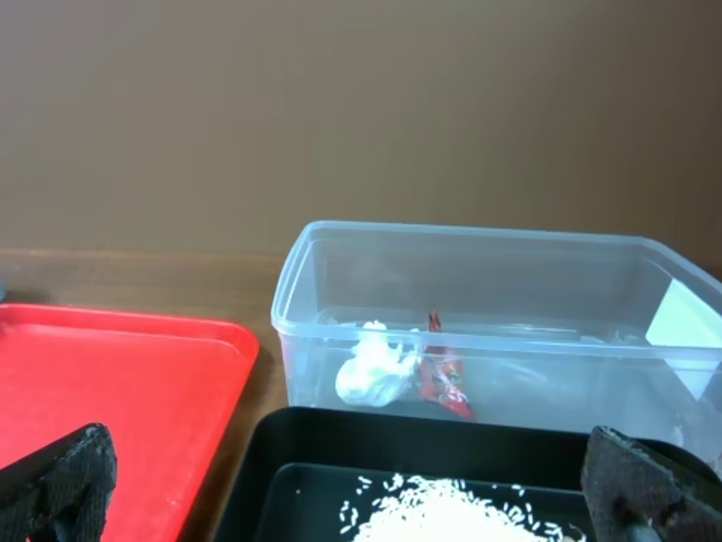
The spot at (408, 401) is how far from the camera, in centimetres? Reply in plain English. The distance between the camera and the spot at (408, 401) comes out to 31.3 cm.
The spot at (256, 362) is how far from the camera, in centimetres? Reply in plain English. The distance between the camera and the spot at (256, 362) comes out to 42.2 cm.
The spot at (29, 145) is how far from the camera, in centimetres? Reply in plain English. The distance between the camera and the spot at (29, 145) comes out to 56.5 cm.
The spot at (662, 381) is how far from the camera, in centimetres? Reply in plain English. The distance between the camera and the spot at (662, 381) comes out to 29.5 cm.
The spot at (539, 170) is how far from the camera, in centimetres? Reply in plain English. The distance between the camera and the spot at (539, 170) comes out to 58.8 cm.
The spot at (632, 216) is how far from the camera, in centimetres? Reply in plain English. The distance between the camera and the spot at (632, 216) comes out to 61.3 cm.
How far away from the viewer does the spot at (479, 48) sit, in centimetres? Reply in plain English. The estimated depth of the spot at (479, 48) from the camera is 52.8 cm.
